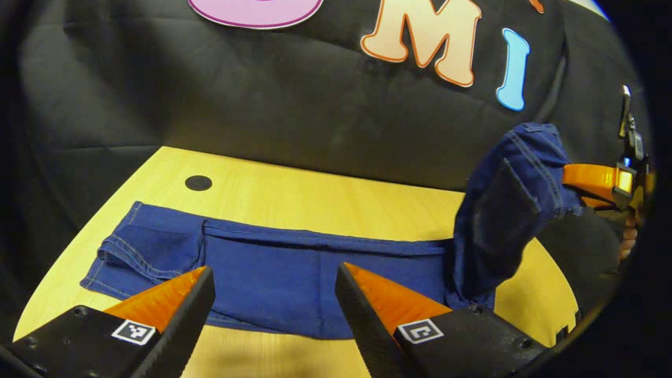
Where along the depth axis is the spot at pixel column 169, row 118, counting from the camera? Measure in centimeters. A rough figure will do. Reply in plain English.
In this image, the depth of the spot at pixel column 169, row 118 is roughly 46 centimeters.
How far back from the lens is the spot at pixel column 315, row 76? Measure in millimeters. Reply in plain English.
Relative to the camera, the spot at pixel column 315, row 76 sits at a depth of 464 millimeters.
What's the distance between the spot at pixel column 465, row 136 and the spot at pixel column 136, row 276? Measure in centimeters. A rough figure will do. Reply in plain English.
The actual distance between the spot at pixel column 465, row 136 and the spot at pixel column 136, row 276 is close to 78 centimeters.
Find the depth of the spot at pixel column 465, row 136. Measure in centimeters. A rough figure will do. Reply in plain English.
The z-distance from the camera to the spot at pixel column 465, row 136 is 63 centimeters.
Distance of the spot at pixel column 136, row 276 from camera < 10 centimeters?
no
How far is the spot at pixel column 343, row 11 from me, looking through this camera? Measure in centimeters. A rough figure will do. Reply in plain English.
Looking through the camera, the spot at pixel column 343, row 11 is about 37 centimeters away.
